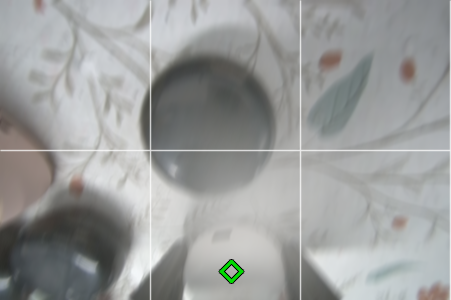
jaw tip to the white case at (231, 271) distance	1.8 cm
